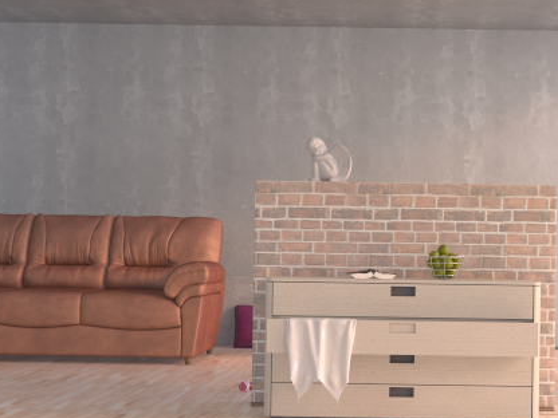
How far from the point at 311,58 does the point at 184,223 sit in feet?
5.91

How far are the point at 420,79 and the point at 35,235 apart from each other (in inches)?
122

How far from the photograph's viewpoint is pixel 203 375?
6.92 meters

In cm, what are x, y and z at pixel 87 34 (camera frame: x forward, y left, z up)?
(947, 147, 135)

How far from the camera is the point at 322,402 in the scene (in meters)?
5.08

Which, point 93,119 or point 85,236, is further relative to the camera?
point 93,119

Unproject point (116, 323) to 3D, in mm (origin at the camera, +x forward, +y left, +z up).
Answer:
(7574, 1014, -721)

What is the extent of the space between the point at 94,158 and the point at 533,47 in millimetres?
3503

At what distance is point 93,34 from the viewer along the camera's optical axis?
31.0ft

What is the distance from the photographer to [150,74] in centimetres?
941

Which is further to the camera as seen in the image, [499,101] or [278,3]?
[499,101]

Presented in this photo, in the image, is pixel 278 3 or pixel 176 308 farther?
pixel 278 3

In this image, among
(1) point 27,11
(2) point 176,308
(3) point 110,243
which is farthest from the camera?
(1) point 27,11

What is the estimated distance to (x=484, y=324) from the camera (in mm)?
4814

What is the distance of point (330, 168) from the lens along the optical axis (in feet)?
18.5

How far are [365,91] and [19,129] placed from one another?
2698 millimetres

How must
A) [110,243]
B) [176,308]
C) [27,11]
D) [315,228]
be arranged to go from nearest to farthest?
[315,228] → [176,308] → [110,243] → [27,11]

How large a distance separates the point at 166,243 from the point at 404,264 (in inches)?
121

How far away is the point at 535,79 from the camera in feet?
29.9

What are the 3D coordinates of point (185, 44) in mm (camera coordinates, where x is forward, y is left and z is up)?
(9388, 711, 1269)

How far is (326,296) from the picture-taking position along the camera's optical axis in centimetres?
509

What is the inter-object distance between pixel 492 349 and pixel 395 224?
3.10 feet

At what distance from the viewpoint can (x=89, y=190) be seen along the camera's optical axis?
943cm
